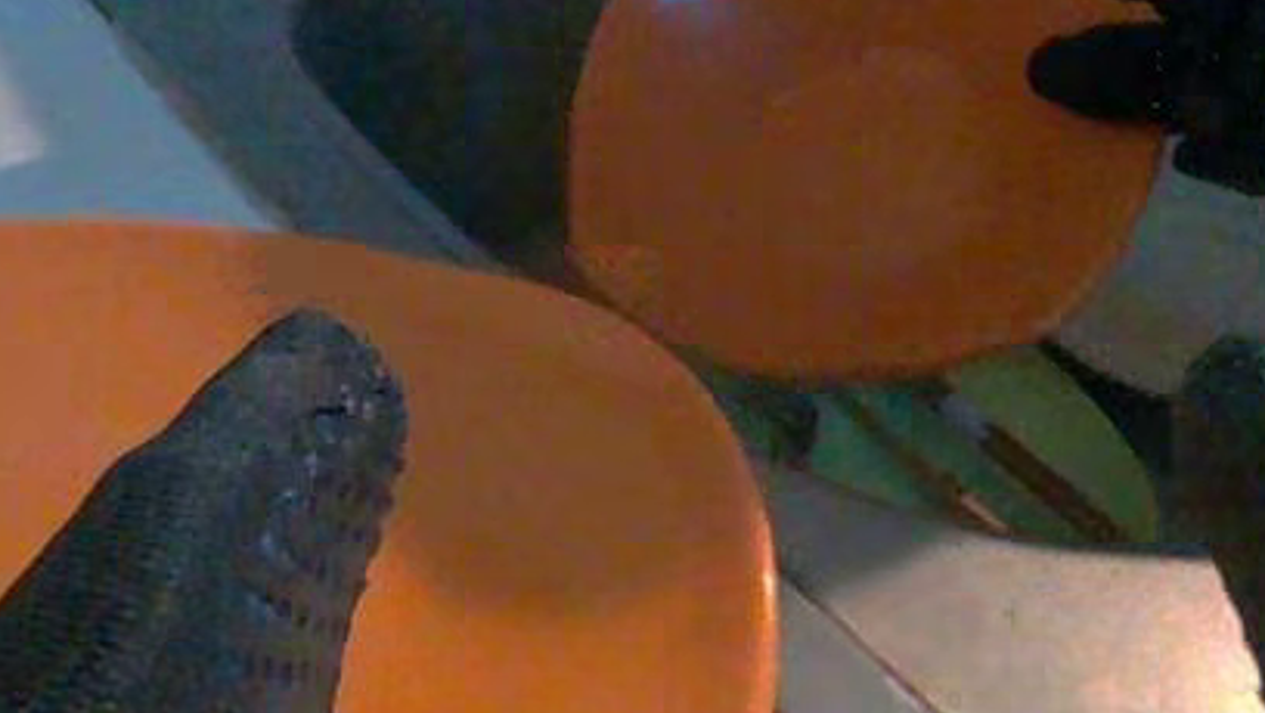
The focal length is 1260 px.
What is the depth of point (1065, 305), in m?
0.346
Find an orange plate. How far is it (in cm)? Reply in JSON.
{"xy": [826, 184], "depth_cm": 42.1}
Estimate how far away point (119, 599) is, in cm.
6.5
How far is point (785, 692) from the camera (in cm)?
17.7
